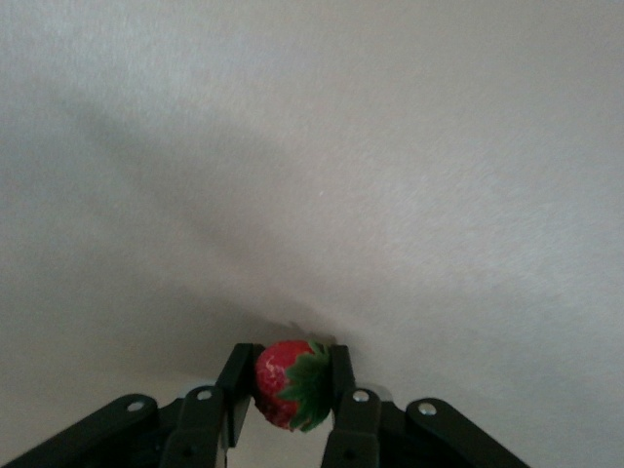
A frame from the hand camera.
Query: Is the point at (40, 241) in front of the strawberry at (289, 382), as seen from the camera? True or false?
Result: false
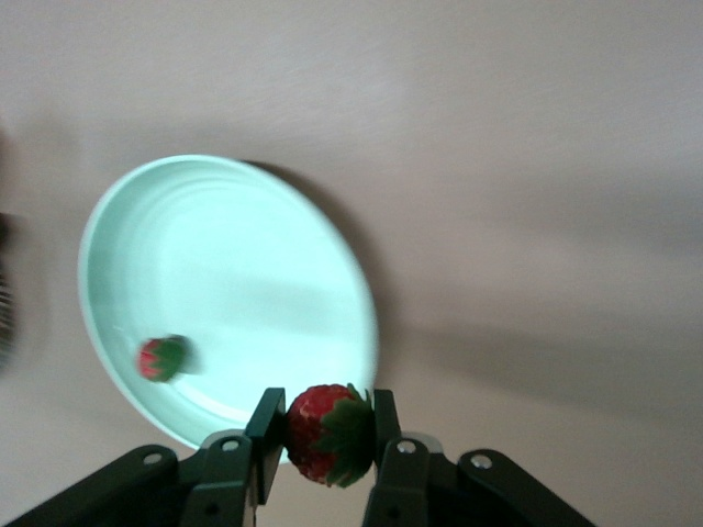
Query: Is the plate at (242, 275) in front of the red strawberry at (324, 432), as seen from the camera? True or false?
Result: false
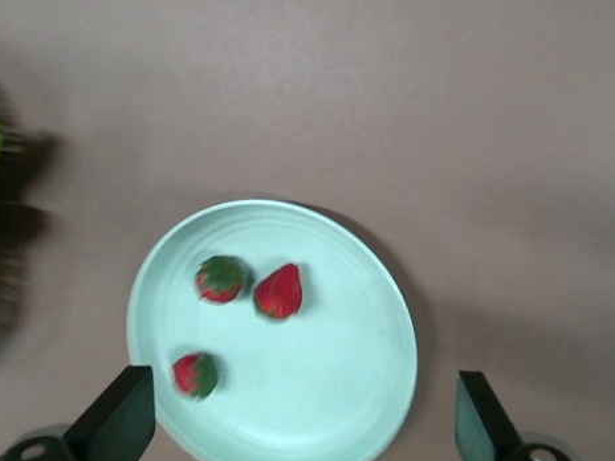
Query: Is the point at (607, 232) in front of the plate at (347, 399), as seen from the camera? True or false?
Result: true
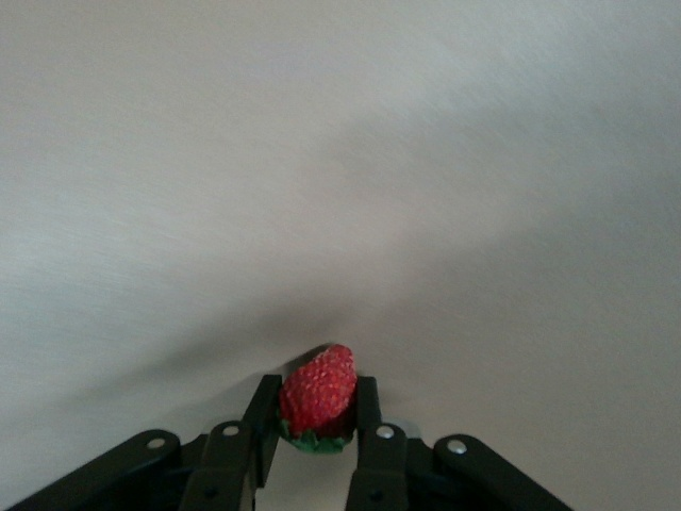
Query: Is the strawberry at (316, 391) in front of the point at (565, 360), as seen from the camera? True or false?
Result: true
